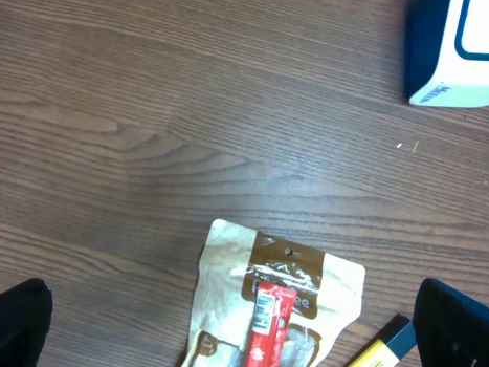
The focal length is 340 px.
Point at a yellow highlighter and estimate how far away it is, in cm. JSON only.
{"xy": [390, 347], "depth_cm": 31.3}
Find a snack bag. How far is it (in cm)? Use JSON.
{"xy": [250, 260], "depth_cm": 31.6}
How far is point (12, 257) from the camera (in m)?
0.33
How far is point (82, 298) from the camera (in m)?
0.33
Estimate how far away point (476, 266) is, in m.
0.34
